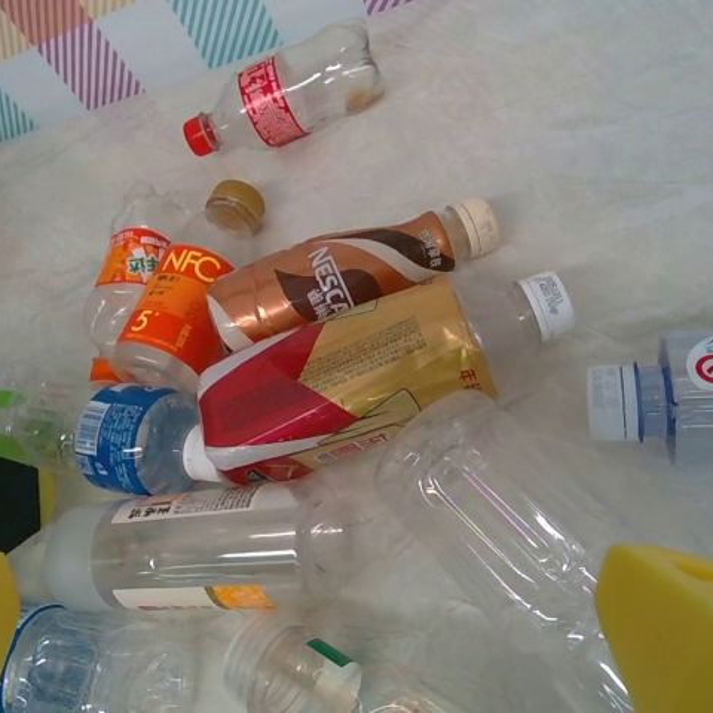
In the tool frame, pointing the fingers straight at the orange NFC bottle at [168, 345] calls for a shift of 7.6 cm to the left and 7.1 cm down.
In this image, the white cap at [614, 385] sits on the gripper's right.
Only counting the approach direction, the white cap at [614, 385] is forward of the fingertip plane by 13.7 cm.
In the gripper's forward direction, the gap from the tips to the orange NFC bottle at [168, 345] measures 24.1 cm.
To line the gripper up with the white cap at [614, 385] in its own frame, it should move 12.6 cm to the right and 4.0 cm down.
